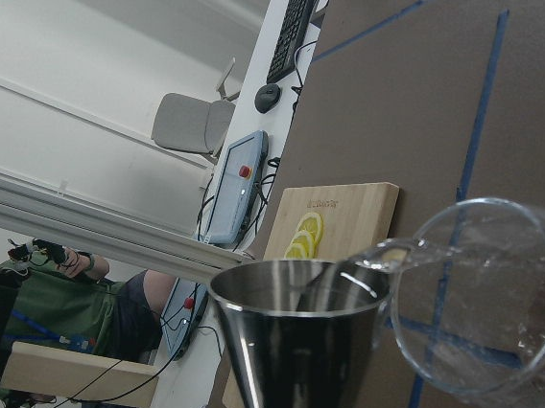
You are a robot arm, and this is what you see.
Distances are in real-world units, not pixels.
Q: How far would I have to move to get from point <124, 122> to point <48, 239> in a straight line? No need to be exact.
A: 2.1 meters.
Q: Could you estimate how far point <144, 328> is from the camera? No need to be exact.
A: 1.5 meters.
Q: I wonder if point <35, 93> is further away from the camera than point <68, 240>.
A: Yes.
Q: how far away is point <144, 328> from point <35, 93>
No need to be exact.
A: 1.6 meters.
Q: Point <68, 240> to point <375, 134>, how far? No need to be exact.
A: 0.4 meters.
